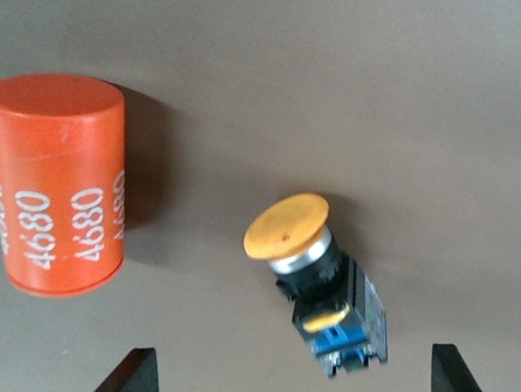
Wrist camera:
[INFO] left-right and up-down from the tool axis to the yellow button located at (x=289, y=226): left: 5 millimetres, up: 42 millimetres
[INFO] left-right and up-down from the tool axis to the orange cylinder located at (x=54, y=126): left: 83 millimetres, up: 81 millimetres
[INFO] fingers to the yellow button located at (x=289, y=226) forward along the gripper's axis: 27 millimetres
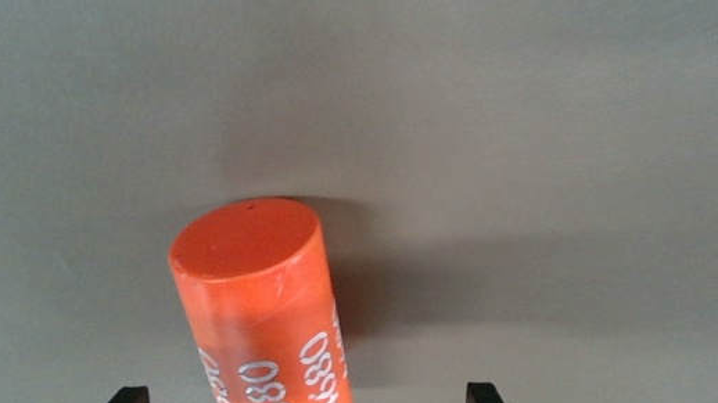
[INFO] left-right and up-down from the tool axis to the orange cylinder located at (x=250, y=270): left: 15 millimetres, up: 43 millimetres
